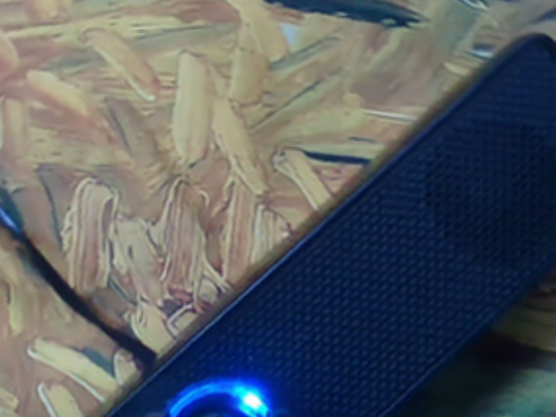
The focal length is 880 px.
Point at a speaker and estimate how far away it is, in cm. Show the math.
Location: (459, 224)
Opposite edges: (317, 225), (444, 364)
Apparent size = √((444 − 317)² + (364 − 225)²) = 188 px
Physical size ≈ 5.6 cm
Distance from the camera = focal length × physical size ÷ apparent size = 880 × 5.6 ÷ 188 = 26.2 cm
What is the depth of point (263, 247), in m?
0.318
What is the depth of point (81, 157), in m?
0.317
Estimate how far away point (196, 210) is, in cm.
31.7
